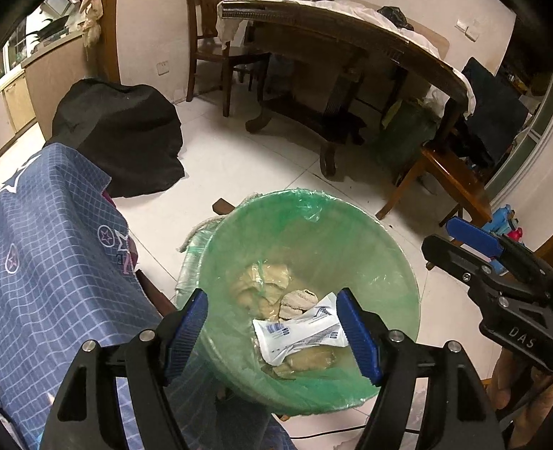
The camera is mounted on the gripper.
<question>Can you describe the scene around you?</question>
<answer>I'm looking down into a green container with some crumpled items and a white wrapper inside, and black gripper parts are in front of me. Blue patterned fabric is on the left, and a dark wooden table and chairs stand on a pale tiled floor behind. There is also a black bag-like object on the floor.</answer>
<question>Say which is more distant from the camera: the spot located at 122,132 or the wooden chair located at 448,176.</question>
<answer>the spot located at 122,132</answer>
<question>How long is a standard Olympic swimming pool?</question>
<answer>A standard Olympic swimming pool is 50 metres long.</answer>
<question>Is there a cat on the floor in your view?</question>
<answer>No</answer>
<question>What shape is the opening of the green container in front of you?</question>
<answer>Round</answer>
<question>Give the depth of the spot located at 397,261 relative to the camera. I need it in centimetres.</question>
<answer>approximately 26.6 cm</answer>
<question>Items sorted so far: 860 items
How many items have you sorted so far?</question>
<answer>I have sorted 860 items so far.</answer>
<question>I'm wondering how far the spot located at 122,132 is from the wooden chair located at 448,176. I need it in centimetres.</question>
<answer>approximately 134.3 cm</answer>
